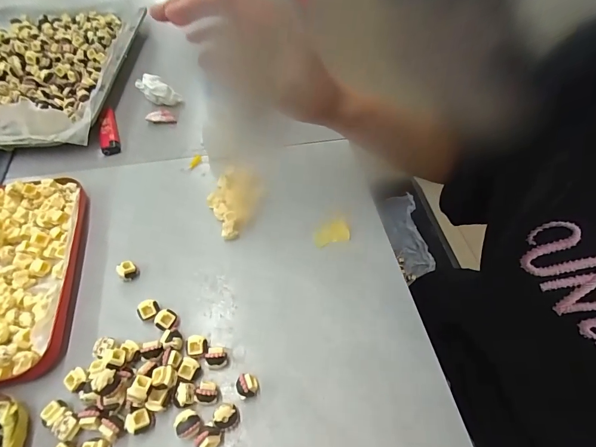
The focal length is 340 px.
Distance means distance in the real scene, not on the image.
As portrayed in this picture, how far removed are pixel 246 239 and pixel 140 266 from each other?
100 millimetres

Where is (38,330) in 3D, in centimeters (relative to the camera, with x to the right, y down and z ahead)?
(-19.7, 8.1, 26.2)

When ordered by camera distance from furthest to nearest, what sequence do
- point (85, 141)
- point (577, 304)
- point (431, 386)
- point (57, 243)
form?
1. point (85, 141)
2. point (57, 243)
3. point (431, 386)
4. point (577, 304)

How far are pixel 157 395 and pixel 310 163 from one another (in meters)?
0.307

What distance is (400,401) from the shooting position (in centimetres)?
26.2

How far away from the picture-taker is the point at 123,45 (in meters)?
0.486

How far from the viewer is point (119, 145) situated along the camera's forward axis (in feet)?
1.327

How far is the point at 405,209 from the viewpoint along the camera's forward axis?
108.1 cm

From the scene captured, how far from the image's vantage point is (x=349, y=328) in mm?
288

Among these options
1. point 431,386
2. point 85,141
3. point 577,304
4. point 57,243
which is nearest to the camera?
point 577,304

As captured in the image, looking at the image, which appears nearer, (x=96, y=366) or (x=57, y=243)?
(x=96, y=366)

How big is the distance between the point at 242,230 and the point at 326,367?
0.479 feet

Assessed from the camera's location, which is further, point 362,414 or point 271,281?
point 271,281

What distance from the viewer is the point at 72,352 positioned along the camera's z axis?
26.8 cm

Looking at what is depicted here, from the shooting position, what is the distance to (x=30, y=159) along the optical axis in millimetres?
394

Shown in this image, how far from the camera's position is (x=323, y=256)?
0.330 m

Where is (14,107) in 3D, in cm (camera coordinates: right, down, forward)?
(-30.7, -12.6, 37.4)

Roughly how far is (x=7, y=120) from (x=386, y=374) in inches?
18.44

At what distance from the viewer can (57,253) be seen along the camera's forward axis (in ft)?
1.008

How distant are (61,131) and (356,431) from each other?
42.7 centimetres

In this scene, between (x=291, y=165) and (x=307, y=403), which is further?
(x=291, y=165)

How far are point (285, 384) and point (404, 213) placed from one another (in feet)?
2.969

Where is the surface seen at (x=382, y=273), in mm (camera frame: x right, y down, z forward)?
(77, 46, 316)
